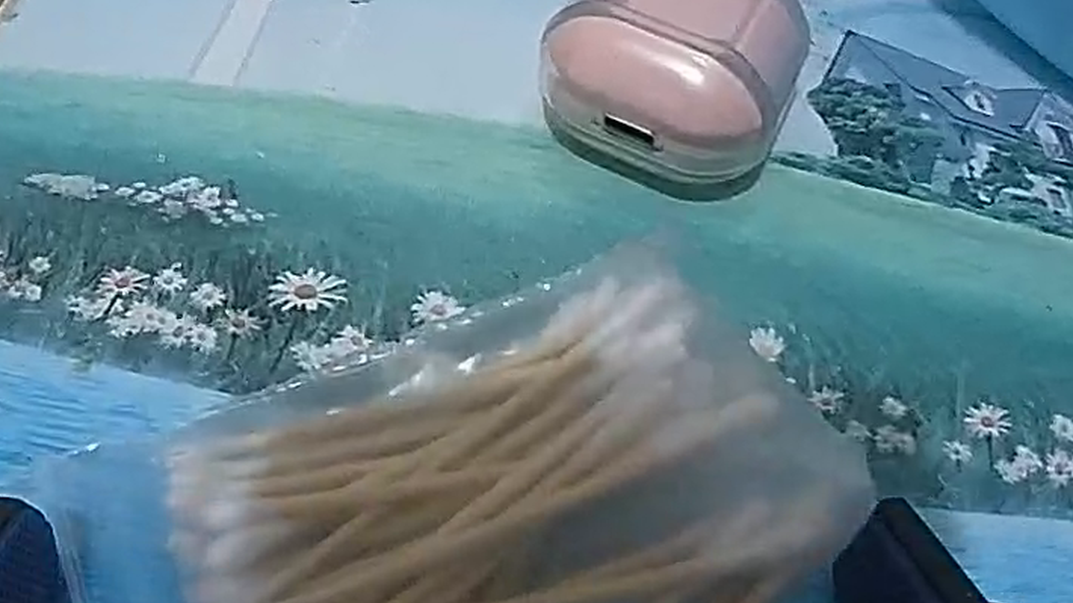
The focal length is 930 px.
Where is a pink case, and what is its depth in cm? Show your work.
Pixel: (670, 70)
Edges: (557, 12), (787, 101)
Size in pixels = √((787 - 557)² + (101 - 12)²) = 247 px
True size ≈ 4.0 cm
Depth = focal length · true size / size in pixels = 930 · 4.0 / 247 = 15.1 cm
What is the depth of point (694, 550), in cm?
11.1
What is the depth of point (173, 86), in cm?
17.2
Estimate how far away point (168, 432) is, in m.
0.126
